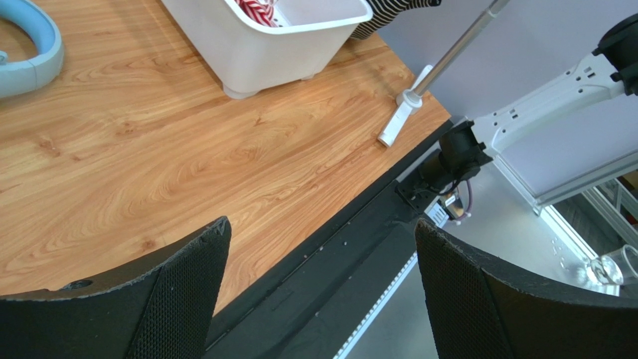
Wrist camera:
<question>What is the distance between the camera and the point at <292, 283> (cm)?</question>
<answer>That's 44.7 centimetres.</answer>
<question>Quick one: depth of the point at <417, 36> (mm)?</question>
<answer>Approximately 857 millimetres.</answer>
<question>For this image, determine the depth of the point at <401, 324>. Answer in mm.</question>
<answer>The point at <401, 324> sits about 491 millimetres away.</answer>
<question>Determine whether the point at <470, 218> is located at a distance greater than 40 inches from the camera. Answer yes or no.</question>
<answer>no</answer>
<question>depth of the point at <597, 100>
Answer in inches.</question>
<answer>Estimated at 17.1 inches.</answer>
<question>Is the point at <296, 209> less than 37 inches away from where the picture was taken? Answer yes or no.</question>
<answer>yes</answer>
